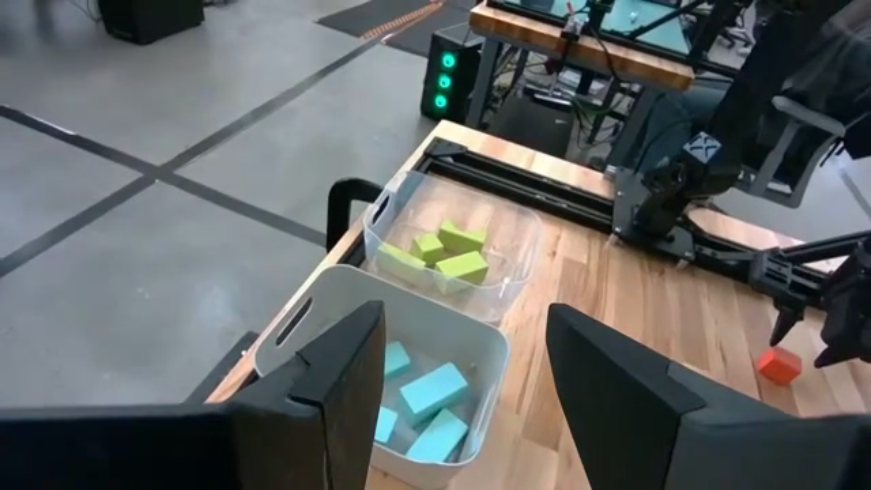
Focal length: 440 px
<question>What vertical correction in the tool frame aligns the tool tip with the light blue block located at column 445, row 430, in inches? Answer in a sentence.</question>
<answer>From the hand camera's perspective, the light blue block located at column 445, row 430 is offset from the gripper centerline by 9.0 in down.</answer>
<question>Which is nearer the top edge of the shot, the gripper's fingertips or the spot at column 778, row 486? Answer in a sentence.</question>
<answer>The gripper's fingertips are nearer the top of the shot than the spot at column 778, row 486.</answer>
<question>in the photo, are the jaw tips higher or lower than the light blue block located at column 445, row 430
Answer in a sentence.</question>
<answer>In the photo, the jaw tips appear higher than the light blue block located at column 445, row 430.</answer>
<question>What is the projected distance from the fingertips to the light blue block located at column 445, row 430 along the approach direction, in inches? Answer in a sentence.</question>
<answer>Depth-wise, along the approach, the light blue block located at column 445, row 430 lies in front of the fingers by 8.5 in.</answer>
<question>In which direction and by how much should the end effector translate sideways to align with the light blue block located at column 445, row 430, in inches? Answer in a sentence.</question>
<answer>The TCP must translate sideways to align with the light blue block located at column 445, row 430, by 0.2 in left.</answer>
